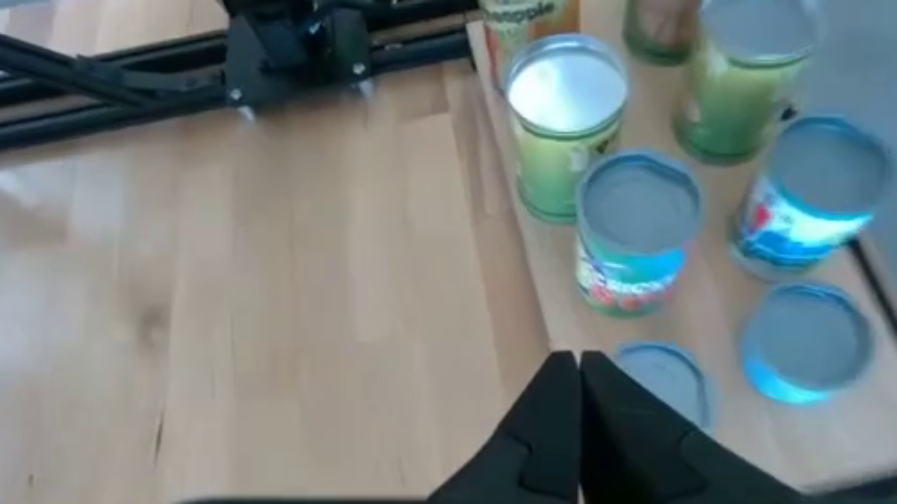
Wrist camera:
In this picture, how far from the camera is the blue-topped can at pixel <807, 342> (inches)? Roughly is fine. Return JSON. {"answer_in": 12}
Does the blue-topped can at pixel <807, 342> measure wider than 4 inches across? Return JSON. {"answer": false}
